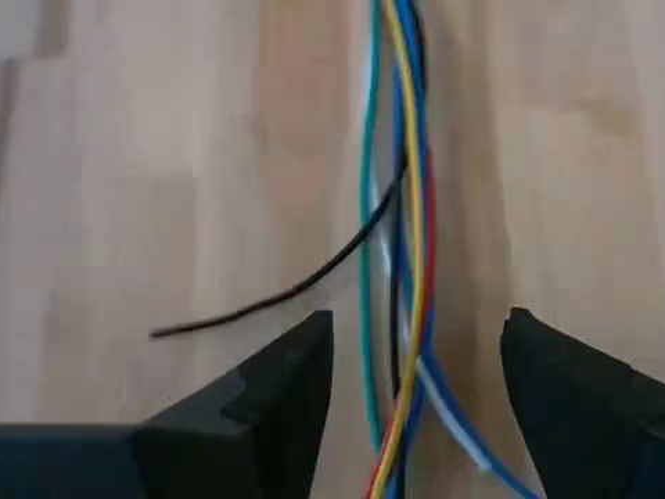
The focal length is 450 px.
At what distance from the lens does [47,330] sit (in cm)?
13.5

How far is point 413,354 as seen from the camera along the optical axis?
12.1 centimetres

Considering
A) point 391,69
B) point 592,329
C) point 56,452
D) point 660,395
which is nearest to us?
point 56,452

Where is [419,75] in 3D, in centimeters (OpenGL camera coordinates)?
(2.6, 5.3, -13.5)

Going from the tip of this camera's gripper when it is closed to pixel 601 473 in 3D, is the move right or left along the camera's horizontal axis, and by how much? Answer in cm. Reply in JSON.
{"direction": "right", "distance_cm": 1.9}

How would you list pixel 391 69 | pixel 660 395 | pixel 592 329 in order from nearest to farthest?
1. pixel 660 395
2. pixel 592 329
3. pixel 391 69

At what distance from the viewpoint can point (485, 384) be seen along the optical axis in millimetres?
119

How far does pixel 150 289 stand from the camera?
0.134 m

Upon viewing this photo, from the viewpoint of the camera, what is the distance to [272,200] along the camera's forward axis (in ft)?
0.444

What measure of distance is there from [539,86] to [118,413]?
15.6cm

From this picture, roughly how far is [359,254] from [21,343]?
100mm

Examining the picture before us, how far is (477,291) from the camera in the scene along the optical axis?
124mm

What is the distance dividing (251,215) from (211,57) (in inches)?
2.13

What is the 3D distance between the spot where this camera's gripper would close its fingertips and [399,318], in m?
0.017

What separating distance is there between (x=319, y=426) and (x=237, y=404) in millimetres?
33

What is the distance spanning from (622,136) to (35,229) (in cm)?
17.8

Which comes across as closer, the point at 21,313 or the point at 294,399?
the point at 294,399

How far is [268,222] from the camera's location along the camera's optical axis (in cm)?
13.4

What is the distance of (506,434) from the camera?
0.382 feet

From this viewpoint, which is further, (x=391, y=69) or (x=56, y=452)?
(x=391, y=69)

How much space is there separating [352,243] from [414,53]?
62 mm

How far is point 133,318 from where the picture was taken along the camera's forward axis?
0.133 m

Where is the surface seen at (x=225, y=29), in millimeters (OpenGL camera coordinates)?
(-34, 70, -147)

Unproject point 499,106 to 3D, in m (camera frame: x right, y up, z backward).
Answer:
(0.051, 0.044, -0.133)

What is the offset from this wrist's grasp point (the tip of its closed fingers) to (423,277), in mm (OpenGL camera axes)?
(5, 12, -16)

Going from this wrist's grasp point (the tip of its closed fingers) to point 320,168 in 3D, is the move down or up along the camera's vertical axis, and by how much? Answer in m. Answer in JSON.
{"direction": "up", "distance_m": 0.044}

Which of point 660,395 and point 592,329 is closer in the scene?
point 660,395
